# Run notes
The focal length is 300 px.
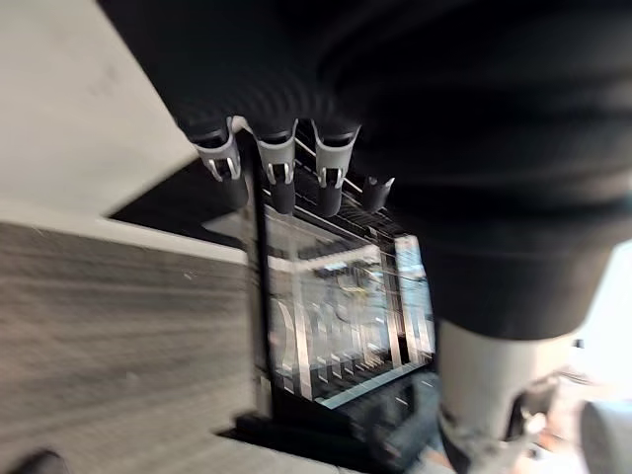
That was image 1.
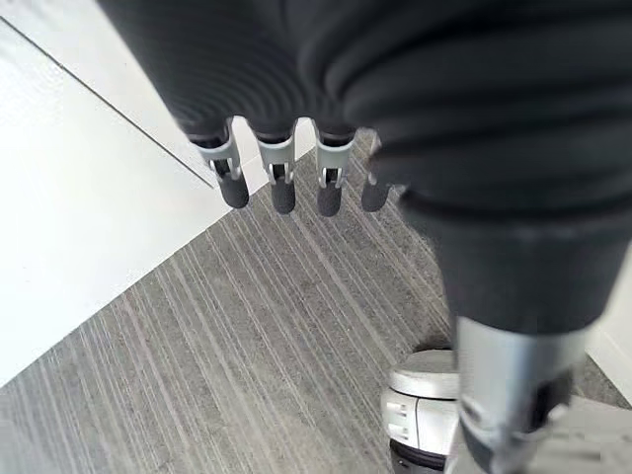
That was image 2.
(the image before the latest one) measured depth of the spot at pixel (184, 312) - 73.3cm
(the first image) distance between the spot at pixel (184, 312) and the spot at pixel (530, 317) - 75.9cm
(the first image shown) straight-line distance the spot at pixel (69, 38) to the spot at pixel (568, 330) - 32.6cm
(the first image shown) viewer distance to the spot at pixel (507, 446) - 18.2cm
